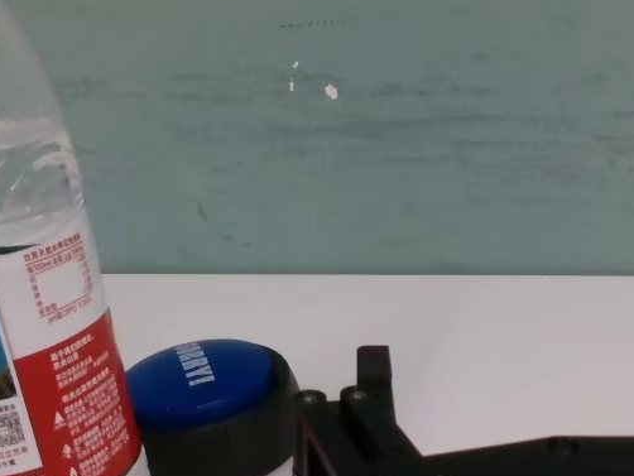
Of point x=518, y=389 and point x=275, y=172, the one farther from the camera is point x=275, y=172.
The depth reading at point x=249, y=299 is 50.2 centimeters.
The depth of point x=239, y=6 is 48.8 centimeters.
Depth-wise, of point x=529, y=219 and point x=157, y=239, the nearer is point x=529, y=219.
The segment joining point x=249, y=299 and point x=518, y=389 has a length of 20.6 centimeters.
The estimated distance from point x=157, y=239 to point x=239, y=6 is 17.9 centimeters.
